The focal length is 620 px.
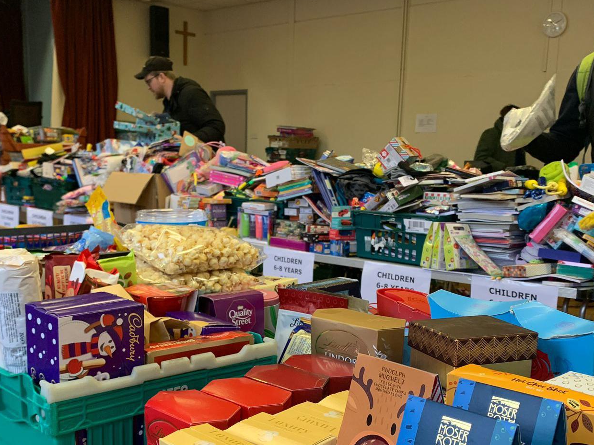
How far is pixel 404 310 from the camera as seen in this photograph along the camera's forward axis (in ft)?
4.11

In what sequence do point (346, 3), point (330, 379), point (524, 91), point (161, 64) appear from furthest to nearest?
point (346, 3), point (524, 91), point (161, 64), point (330, 379)

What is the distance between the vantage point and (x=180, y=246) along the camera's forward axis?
1728 millimetres

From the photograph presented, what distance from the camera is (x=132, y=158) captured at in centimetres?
437

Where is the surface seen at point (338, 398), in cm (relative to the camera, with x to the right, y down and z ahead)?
(7, 29, 101)

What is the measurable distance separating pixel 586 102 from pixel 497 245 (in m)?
0.80

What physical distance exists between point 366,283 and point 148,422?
2002 mm

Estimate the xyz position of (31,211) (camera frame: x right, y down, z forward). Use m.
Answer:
(-1.95, -0.08, 4.59)

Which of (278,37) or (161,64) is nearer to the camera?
(161,64)

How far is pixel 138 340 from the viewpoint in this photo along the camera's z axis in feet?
3.63

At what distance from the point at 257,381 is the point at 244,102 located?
8.99 m

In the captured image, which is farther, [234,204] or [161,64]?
[161,64]

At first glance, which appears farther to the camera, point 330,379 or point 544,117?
point 544,117

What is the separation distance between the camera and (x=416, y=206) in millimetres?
2828

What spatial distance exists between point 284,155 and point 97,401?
745 cm

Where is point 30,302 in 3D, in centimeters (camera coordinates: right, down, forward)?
(-48, 14, 112)

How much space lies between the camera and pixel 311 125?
8869 millimetres

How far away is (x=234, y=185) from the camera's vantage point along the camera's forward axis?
371cm

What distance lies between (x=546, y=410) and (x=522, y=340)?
248mm

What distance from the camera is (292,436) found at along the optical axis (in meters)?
0.86

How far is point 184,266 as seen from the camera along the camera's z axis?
5.61ft

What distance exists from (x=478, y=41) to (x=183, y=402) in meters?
6.87

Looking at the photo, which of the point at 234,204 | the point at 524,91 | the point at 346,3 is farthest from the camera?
the point at 346,3
